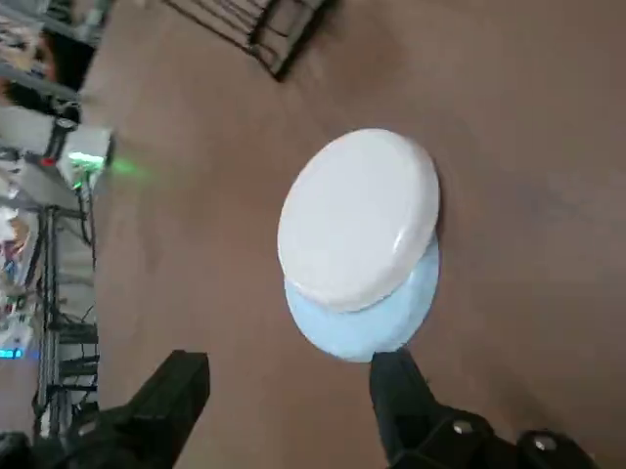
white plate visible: Yes.
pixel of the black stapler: Not found.
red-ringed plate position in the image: Red-ringed plate not found.
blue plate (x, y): (376, 324)
